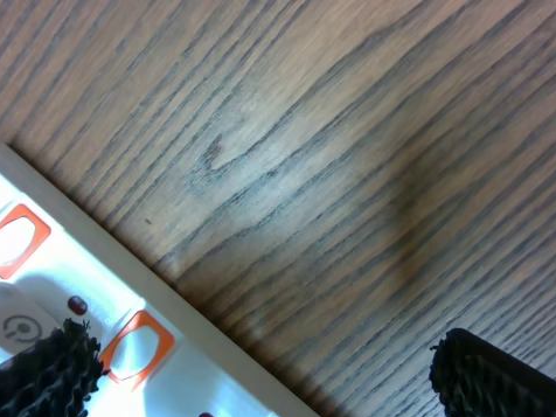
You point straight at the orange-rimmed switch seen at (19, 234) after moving 8.3 cm left and 1.3 cm up.
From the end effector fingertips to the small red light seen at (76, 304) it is 6.6 cm.
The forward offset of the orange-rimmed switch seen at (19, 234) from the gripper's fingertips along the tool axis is 3.5 cm.
